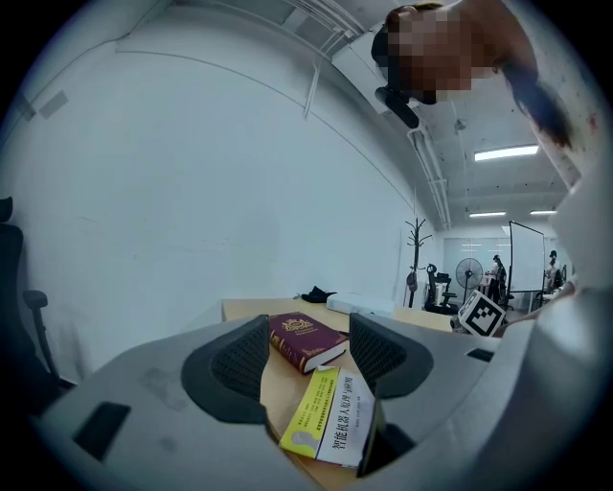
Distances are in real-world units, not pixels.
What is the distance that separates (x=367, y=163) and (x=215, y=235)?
59.57 inches

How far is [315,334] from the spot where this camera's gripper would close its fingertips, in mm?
315

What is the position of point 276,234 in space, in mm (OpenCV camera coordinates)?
(-175, -58, 773)

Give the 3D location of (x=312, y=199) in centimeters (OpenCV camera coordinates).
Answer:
(2.7, -29.4, 91.7)

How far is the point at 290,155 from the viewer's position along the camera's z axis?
815 mm

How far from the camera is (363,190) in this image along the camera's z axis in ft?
4.190

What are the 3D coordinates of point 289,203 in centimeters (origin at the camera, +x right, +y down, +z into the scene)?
(-10.9, -24.0, 81.9)

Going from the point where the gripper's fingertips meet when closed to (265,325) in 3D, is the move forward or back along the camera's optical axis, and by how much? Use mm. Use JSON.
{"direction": "back", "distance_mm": 22}

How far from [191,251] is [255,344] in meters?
0.660

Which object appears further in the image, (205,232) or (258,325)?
(205,232)

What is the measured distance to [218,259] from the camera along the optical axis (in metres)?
0.603

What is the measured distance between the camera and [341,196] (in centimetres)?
108.6

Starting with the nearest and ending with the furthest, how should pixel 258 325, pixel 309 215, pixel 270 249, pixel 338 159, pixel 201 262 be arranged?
1. pixel 258 325
2. pixel 201 262
3. pixel 270 249
4. pixel 309 215
5. pixel 338 159

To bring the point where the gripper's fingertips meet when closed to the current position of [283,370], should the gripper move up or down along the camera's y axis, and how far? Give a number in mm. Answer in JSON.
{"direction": "down", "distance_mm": 217}

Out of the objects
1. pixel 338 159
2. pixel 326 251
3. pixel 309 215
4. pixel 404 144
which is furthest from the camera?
pixel 404 144

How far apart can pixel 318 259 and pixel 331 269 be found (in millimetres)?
153

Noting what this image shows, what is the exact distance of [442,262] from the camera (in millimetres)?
4120

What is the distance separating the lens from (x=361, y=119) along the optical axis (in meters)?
1.345

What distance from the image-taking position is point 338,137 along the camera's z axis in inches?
42.56

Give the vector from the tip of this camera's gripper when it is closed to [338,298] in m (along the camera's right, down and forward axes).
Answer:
(0.145, 0.220, 0.596)

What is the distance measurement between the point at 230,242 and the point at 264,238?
17.5 cm

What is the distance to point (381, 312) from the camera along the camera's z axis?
561mm

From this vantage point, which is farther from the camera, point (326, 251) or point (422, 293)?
point (422, 293)

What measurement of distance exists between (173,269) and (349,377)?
72.1 cm

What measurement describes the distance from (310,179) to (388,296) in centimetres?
165.0

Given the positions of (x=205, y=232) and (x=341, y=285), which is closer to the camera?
(x=205, y=232)

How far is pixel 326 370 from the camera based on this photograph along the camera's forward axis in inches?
9.43
